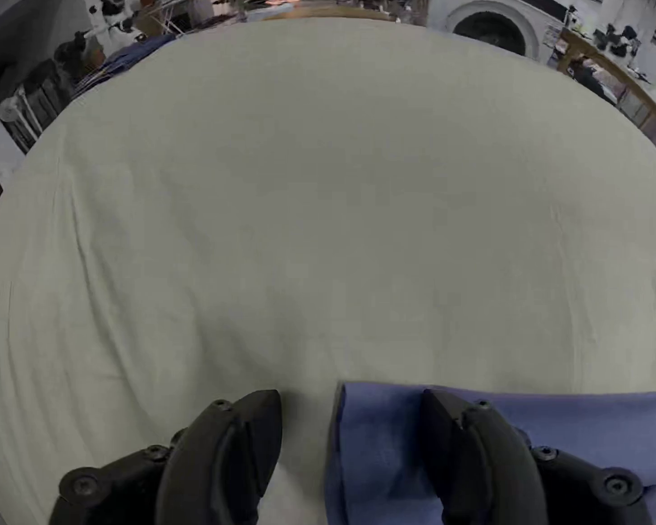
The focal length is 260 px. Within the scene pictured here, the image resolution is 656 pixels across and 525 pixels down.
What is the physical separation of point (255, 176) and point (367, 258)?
10.7 cm

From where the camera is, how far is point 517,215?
18.0cm

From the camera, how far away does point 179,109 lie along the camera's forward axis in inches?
8.87

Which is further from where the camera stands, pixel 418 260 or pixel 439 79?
pixel 439 79

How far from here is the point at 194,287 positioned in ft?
0.565

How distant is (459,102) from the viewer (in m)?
0.223

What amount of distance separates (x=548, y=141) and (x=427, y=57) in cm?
20.9

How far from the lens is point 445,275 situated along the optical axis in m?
0.174

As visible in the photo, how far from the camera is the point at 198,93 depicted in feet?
0.783

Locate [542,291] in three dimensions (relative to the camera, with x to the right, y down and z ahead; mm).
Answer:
(181, 22, 166)

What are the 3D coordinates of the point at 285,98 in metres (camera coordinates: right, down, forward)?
(-0.044, -0.160, 0.218)

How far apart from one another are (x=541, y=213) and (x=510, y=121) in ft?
0.396

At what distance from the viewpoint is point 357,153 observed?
19.3 centimetres

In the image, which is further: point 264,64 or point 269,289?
point 264,64

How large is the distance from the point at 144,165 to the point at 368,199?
0.681ft

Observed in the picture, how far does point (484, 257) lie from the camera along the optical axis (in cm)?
17.4

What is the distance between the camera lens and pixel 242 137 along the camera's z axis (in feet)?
0.654

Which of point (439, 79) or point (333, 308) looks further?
point (439, 79)

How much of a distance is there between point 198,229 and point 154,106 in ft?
0.700

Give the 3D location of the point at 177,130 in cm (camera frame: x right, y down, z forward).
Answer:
(-14.9, -13.1, 20.5)

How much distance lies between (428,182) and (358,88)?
0.133 m
